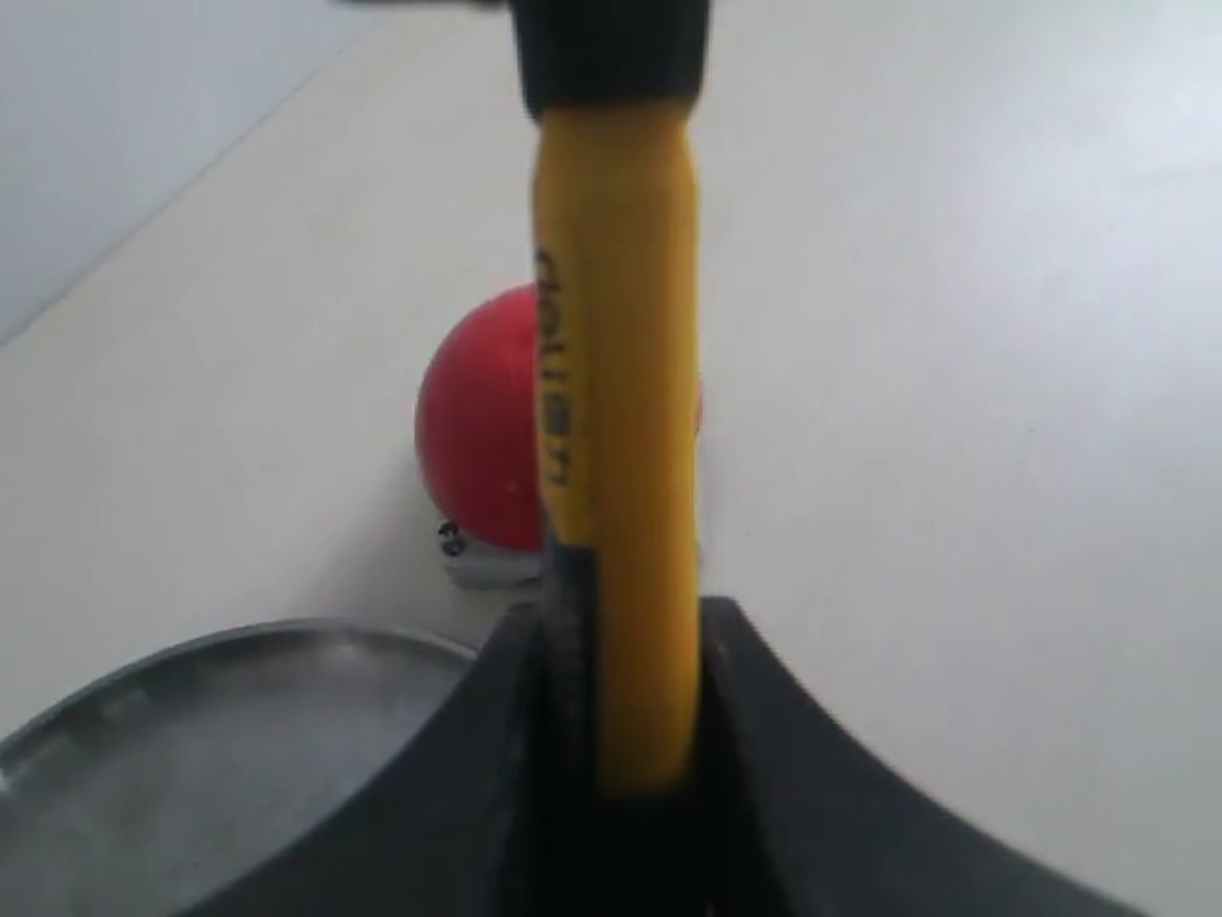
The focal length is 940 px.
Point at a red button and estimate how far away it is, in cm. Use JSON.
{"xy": [480, 440], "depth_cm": 26.0}
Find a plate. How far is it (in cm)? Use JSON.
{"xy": [174, 767], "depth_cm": 28.2}
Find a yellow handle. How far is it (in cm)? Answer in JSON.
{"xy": [611, 383], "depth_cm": 7.3}
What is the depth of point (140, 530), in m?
0.339
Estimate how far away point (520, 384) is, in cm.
25.9
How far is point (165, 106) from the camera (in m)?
0.423
